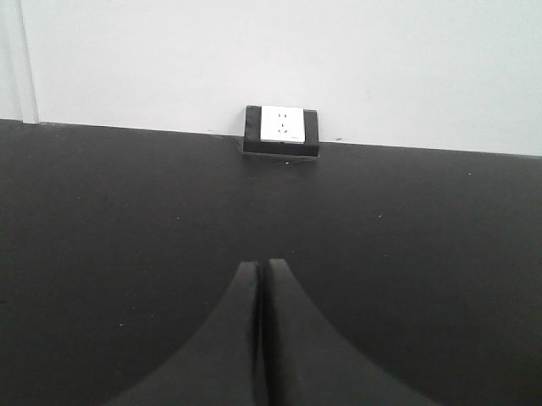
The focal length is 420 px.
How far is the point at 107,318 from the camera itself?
403 millimetres

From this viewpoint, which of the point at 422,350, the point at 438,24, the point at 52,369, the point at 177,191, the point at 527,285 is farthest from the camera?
the point at 438,24

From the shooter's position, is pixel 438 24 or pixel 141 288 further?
pixel 438 24

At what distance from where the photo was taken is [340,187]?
0.705 metres

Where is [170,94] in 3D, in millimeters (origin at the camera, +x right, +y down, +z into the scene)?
(-183, -181, 846)

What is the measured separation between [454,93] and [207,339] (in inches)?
35.49

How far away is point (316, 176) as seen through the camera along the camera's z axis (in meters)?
0.736

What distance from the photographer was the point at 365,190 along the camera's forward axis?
0.699 meters

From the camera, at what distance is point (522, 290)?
0.494 m

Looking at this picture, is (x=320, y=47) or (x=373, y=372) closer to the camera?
(x=373, y=372)

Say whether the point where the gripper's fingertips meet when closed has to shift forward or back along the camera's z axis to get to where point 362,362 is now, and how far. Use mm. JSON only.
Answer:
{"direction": "back", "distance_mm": 50}

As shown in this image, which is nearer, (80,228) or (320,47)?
(80,228)

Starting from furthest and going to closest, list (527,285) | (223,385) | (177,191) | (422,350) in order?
(177,191)
(527,285)
(422,350)
(223,385)

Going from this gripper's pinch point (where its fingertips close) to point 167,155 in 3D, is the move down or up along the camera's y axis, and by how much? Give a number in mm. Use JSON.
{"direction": "up", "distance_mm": 82}

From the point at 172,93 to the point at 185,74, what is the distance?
0.159 ft

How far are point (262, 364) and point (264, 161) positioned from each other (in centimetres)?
45.2

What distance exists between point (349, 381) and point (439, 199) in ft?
2.270

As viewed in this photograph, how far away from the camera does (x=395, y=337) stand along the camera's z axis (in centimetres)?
41.2

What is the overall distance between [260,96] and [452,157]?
1.360 ft

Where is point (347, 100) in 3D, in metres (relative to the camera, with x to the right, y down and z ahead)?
(0.176, -0.171, 0.859)

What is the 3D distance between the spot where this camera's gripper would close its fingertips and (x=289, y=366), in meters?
0.052

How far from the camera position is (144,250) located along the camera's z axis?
0.504m

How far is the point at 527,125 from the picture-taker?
2.927 feet

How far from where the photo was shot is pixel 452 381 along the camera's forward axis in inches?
14.66

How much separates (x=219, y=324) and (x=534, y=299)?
521 millimetres

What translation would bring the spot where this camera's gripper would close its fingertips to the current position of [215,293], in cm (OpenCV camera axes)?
(-4.9, 8.7, 32.7)

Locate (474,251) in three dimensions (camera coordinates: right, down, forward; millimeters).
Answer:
(284, 91, 561)
